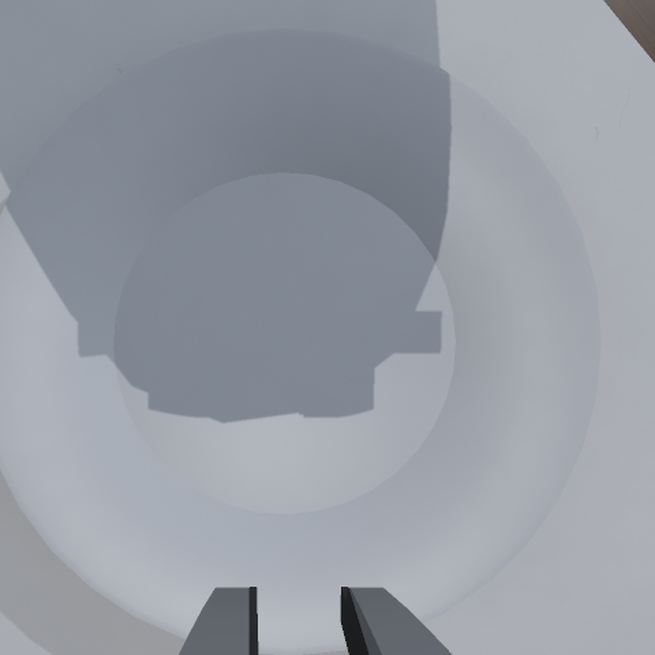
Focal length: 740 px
horizontal and vertical gripper correction for the spot at pixel (62,651) (cm; count right and down as positive): [-7.9, +7.5]
the spot at pixel (62,651) along-axis offset from the jaw tips (cm): 11.7
